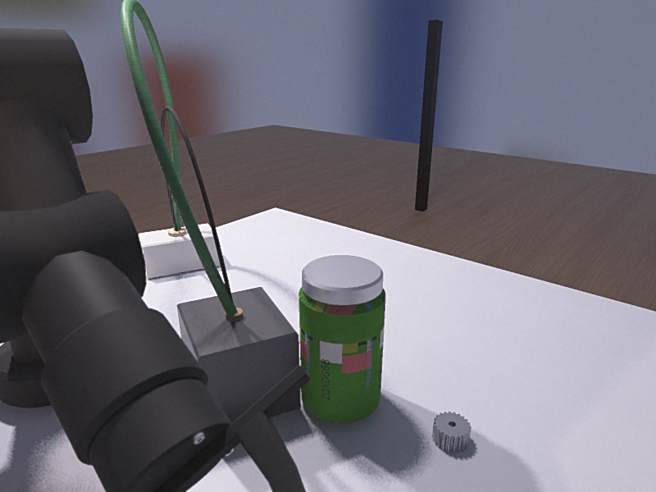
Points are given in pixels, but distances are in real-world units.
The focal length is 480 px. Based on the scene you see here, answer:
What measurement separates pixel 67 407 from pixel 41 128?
158mm

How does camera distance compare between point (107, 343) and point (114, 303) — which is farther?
point (114, 303)

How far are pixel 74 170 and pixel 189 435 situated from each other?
17.4cm

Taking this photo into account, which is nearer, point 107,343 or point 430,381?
point 107,343

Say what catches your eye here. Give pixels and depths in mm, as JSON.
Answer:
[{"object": "jar", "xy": [342, 336], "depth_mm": 352}, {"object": "gear", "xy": [451, 432], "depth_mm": 360}]

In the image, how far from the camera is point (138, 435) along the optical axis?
188 mm

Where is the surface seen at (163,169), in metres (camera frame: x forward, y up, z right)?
(0.348, 0.056, -0.120)

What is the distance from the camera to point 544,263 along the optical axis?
2221 millimetres

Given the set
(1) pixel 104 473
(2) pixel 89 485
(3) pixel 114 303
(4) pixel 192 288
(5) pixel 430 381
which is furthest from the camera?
(4) pixel 192 288

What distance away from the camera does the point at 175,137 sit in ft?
2.043

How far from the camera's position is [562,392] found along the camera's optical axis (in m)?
0.426

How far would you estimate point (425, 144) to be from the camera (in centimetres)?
278.7

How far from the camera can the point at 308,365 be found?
1.236ft

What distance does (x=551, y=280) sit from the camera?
206.2cm

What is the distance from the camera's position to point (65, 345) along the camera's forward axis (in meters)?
0.208

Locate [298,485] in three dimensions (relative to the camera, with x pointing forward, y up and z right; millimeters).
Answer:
(189, -95, -12)

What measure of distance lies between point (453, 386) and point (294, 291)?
0.793 ft

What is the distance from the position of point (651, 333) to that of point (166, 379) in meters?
0.523
